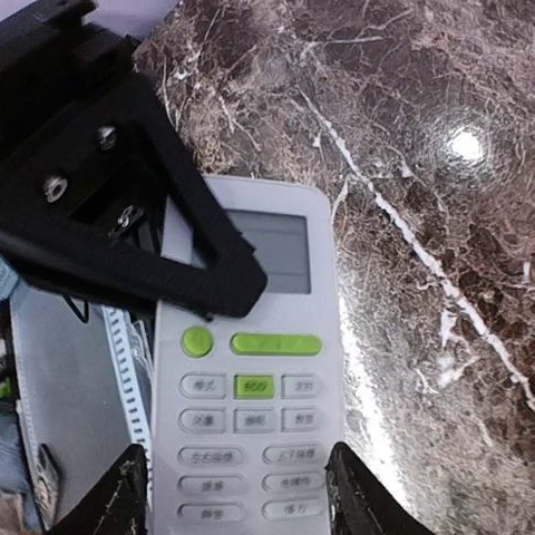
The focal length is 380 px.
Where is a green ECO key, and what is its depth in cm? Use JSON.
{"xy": [250, 387], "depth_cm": 10.0}
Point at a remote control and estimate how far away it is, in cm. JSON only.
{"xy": [250, 418], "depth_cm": 9.7}
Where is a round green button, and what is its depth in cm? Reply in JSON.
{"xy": [197, 342], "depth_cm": 10.1}
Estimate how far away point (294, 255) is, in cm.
11.4
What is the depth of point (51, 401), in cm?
51.5
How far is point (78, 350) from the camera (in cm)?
46.0
